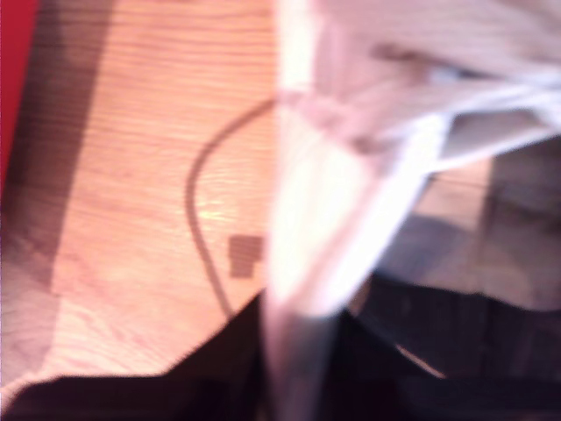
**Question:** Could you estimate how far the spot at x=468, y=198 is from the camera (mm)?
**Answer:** 143

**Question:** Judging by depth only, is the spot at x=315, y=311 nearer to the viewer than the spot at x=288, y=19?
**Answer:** yes

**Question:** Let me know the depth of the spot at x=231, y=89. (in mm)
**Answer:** 151

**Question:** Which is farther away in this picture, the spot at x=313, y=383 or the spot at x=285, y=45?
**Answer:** spot at x=285, y=45

